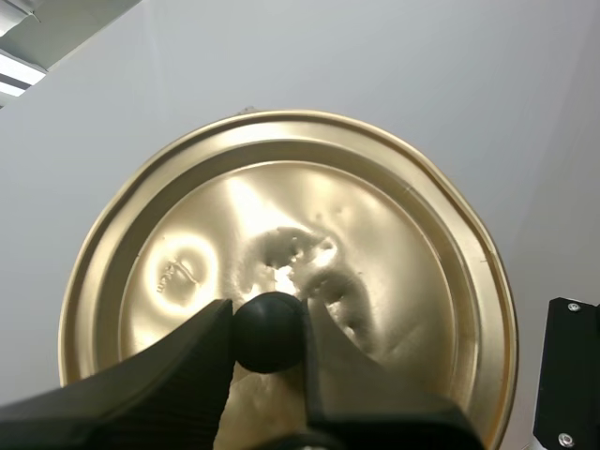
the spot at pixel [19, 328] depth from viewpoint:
16.5 inches
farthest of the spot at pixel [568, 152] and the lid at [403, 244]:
the spot at pixel [568, 152]
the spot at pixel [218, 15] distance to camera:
15.2 inches
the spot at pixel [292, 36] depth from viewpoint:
15.7 inches
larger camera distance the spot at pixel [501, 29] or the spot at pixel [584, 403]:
the spot at pixel [501, 29]
